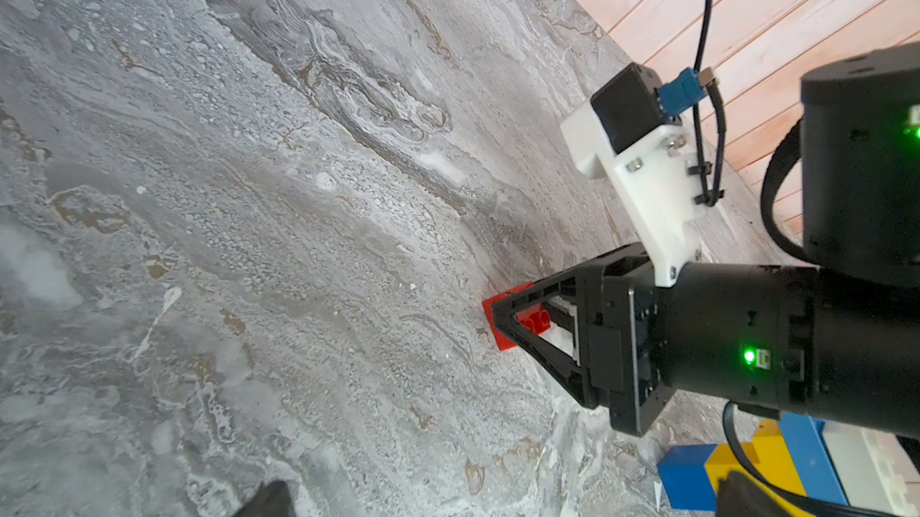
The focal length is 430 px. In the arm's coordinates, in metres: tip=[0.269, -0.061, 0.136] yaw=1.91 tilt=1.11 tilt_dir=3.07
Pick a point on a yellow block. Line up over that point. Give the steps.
Yellow block: at (765, 449)
Where the gripper would land: (322, 495)
Error right in the picture ≈ 0.243 m
Error up in the picture ≈ 0.022 m
Picture right, in the arm's axes = (cos(yaw), sin(yaw)) = (cos(1.91), sin(1.91)) = (-0.333, 0.943)
Picture up, in the arm's axes = (-sin(yaw), cos(yaw)) = (-0.943, -0.333)
Move = error right * picture right + error up * picture up = 0.243 * (-0.333, 0.943) + 0.022 * (-0.943, -0.333) = (-0.102, 0.222) m
Target = tip + move = (0.269, -0.061) + (-0.102, 0.222) = (0.167, 0.161) m
Distance to move = sqrt((-0.102)^2 + 0.222^2) = 0.244 m
Lined up before moving (within 0.02 m)? 0.244 >= 0.02, so no
